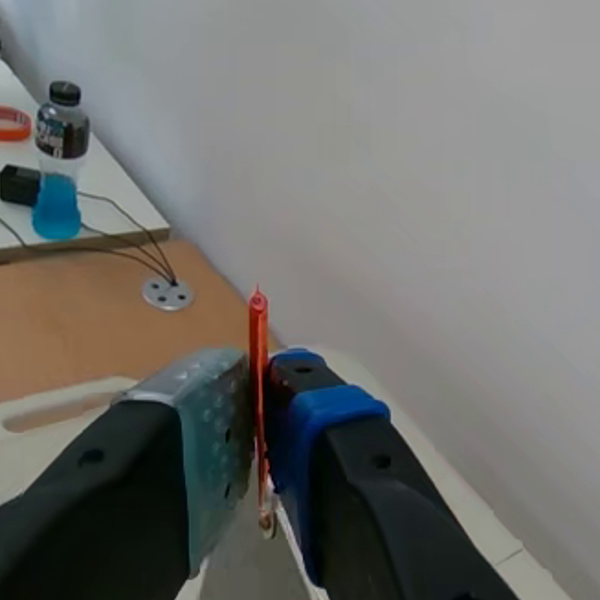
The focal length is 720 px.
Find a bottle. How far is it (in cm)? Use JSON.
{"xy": [63, 123], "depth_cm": 94.1}
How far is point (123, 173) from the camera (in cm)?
123.8
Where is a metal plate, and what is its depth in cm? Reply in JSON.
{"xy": [173, 298], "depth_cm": 104.9}
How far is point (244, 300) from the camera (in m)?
1.096
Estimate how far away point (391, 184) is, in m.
0.809
